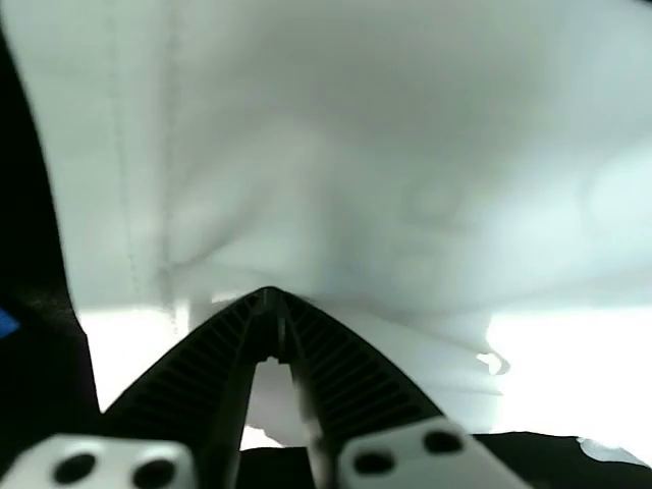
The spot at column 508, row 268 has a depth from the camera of 149 millimeters.
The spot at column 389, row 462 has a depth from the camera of 88 millimeters.
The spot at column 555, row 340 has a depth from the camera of 163 millimeters.
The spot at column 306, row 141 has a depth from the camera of 127 millimeters.
